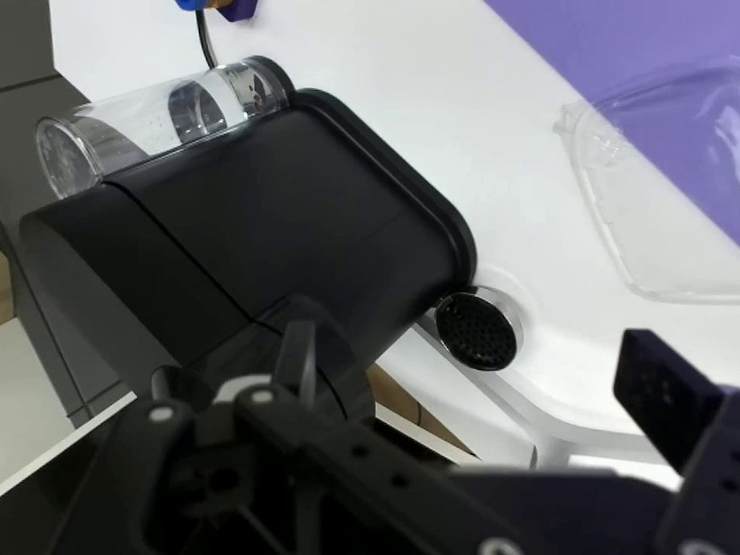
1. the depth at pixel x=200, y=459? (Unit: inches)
4.3 inches
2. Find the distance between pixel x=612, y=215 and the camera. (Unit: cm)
46.0 centimetres
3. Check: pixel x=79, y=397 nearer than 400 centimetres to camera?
yes
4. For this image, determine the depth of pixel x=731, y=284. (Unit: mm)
432 millimetres
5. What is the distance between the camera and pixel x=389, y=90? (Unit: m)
0.525 metres
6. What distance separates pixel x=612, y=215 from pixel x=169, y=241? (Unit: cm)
34.9 centimetres
